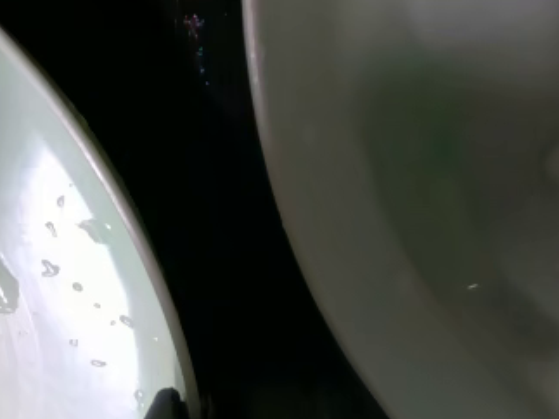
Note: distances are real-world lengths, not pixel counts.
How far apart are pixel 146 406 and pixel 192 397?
16 mm

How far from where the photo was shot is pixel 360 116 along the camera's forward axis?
0.081 meters

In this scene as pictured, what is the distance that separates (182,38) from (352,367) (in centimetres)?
6.0

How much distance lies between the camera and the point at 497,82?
3.15 inches

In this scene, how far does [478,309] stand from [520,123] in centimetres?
2.8

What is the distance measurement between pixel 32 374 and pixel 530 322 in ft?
0.282

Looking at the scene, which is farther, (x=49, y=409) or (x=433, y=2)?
(x=49, y=409)

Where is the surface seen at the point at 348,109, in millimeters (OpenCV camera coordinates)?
(9, -14, 81)

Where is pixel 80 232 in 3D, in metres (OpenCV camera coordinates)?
(-0.033, 0.004, 0.089)

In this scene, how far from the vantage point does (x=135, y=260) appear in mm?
89

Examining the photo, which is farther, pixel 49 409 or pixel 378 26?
pixel 49 409

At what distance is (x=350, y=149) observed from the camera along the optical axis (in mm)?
82

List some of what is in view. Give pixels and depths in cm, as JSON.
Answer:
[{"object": "black tray", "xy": [203, 127], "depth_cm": 8.6}]

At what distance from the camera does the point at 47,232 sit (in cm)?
9.0

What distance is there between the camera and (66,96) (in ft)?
0.278

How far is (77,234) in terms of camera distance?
0.089 metres

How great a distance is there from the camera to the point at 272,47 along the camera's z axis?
0.253 ft
